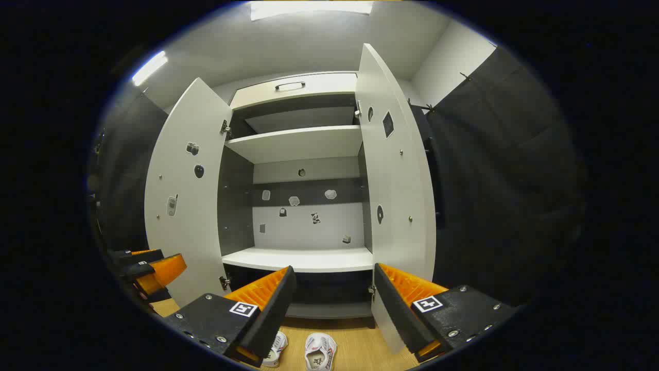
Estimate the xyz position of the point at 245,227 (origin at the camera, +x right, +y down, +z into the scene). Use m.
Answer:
(-0.357, 0.180, 0.607)

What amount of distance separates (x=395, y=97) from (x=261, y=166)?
69.6 centimetres

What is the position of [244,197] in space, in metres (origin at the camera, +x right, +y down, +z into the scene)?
(-0.366, 0.037, 0.630)

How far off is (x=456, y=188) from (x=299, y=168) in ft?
2.956

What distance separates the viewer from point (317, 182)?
718 mm

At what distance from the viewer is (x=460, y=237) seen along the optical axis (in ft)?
2.229

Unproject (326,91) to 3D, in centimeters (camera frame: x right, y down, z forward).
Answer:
(-1.4, -39.4, 49.1)

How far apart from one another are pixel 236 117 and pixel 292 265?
2.157ft

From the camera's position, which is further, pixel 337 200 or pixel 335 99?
pixel 337 200

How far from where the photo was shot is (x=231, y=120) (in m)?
0.500

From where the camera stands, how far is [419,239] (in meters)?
0.164

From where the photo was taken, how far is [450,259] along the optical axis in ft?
2.282

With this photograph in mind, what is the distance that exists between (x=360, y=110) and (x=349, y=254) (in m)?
0.544

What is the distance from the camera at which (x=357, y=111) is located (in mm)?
471

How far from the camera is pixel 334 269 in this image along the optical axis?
0.386 m

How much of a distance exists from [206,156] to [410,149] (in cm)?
51.4

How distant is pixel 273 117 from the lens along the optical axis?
62.0 centimetres

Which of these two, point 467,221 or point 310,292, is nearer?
point 310,292

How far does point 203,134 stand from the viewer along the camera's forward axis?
35.0cm

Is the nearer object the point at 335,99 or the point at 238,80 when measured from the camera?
the point at 335,99

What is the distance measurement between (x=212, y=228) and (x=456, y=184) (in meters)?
1.185

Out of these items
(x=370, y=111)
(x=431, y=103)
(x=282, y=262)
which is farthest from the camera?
(x=431, y=103)

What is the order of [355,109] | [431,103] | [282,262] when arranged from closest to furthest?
[282,262]
[355,109]
[431,103]
